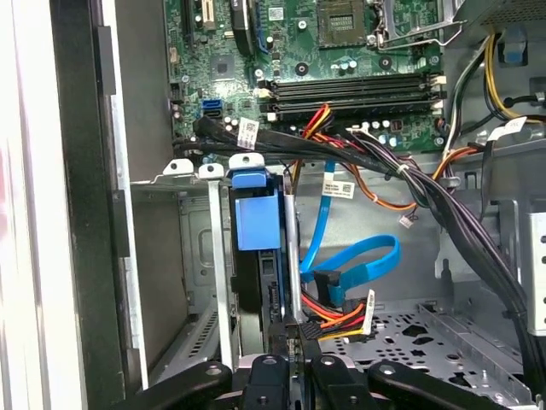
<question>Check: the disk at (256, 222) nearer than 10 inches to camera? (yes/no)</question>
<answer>yes</answer>
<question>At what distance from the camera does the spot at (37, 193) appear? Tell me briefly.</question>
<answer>It's about 13.0 inches away.</answer>
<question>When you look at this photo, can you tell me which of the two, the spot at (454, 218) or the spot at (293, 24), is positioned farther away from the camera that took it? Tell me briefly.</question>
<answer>It's the spot at (293, 24).</answer>
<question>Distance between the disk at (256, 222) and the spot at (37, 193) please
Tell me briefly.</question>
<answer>The distance is about 10.9 inches.</answer>
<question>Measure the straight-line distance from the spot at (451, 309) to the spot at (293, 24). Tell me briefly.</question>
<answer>Around 11.7 inches.</answer>
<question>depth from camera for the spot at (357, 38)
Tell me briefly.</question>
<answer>I'd estimate 11.8 inches.</answer>
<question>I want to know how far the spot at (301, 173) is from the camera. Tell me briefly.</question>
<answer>That's 12.6 inches.</answer>
